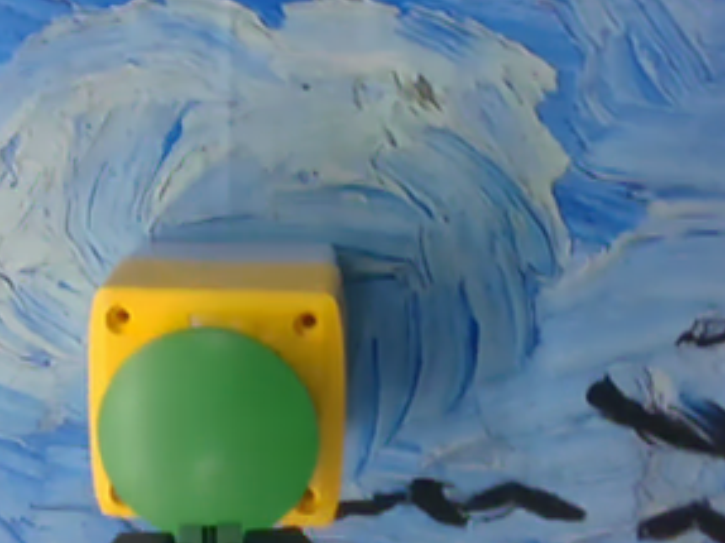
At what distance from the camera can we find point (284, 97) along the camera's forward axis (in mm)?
368

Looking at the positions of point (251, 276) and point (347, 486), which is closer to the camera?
point (251, 276)

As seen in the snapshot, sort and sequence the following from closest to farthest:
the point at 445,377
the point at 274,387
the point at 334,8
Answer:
the point at 274,387
the point at 334,8
the point at 445,377

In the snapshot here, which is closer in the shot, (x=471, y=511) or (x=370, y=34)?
(x=370, y=34)

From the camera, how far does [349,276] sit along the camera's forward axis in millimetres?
383

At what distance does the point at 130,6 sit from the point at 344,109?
0.077m

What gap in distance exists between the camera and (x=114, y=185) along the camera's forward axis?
0.374 m

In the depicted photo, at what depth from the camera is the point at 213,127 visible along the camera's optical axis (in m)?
0.370

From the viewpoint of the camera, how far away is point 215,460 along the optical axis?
0.990 ft

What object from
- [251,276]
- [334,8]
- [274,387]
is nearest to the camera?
[274,387]

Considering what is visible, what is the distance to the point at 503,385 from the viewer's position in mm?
391

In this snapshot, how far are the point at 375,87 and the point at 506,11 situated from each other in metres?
0.047

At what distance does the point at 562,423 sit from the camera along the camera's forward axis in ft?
1.294

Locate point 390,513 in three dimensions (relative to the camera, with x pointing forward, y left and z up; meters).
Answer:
(0.401, -0.009, -0.083)

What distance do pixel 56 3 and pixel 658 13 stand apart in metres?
0.190

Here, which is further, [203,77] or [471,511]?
[471,511]

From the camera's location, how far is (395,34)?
1.196 feet

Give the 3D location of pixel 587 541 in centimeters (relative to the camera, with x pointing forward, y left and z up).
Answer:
(40.4, -7.5, -9.1)

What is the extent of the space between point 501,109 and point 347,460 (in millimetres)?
129

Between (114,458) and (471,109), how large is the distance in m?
0.159

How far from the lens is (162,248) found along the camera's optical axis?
0.364 metres

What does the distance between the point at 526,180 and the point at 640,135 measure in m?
0.037

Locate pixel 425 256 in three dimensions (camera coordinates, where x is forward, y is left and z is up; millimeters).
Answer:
(381, -21, 5)
